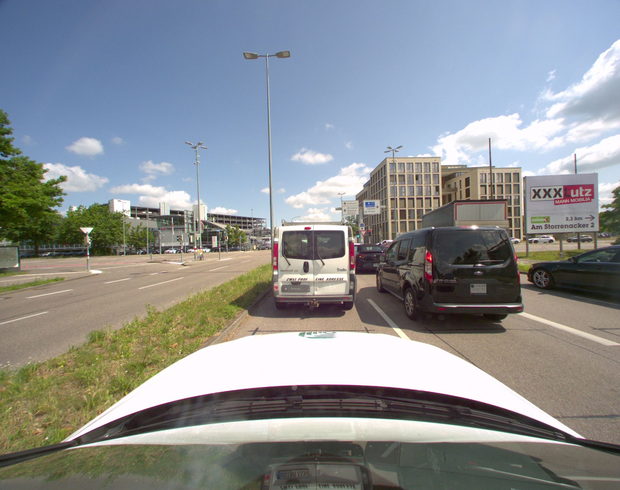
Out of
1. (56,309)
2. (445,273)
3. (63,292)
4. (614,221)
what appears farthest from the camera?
(614,221)

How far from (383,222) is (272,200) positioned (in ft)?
217

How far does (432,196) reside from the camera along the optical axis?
7078cm

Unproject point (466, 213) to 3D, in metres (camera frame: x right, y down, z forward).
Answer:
(8.04, -1.60, 12.27)

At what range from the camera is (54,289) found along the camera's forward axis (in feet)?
33.7

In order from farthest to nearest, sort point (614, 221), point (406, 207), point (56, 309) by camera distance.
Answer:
point (406, 207) → point (614, 221) → point (56, 309)

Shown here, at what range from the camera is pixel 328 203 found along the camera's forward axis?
93.9ft

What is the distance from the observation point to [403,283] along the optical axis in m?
5.09

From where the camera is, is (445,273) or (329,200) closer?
(445,273)

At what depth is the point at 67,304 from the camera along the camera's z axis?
6.92 metres

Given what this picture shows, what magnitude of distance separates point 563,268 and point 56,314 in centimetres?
1390

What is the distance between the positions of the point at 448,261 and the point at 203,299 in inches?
223

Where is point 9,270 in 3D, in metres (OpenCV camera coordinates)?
(-26.57, 2.35, 20.24)

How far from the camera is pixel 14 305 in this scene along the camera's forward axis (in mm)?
7184

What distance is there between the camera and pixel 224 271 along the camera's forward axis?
14.2 m

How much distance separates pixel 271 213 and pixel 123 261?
1364 inches

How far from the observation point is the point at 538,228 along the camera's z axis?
56.2 ft

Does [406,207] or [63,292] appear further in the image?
[406,207]

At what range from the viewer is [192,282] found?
393 inches

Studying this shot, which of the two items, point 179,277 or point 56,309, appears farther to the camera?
point 179,277

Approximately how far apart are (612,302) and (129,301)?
12.8m

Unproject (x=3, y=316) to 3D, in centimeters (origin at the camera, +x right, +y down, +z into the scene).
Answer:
(-774, 180, 578)

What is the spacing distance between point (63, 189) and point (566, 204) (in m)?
43.7
